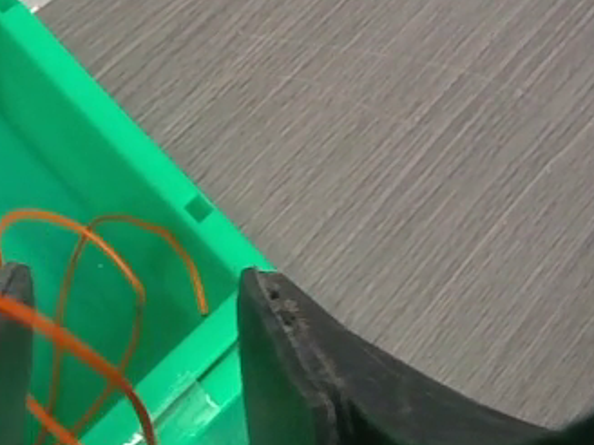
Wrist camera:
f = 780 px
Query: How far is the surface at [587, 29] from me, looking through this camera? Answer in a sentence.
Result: Along the camera's viewing axis, the surface at [587, 29] is 0.396 m out.
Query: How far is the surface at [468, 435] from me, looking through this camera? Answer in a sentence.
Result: Along the camera's viewing axis, the surface at [468, 435] is 0.071 m out.
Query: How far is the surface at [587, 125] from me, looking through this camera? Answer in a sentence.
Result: Along the camera's viewing axis, the surface at [587, 125] is 0.381 m out.
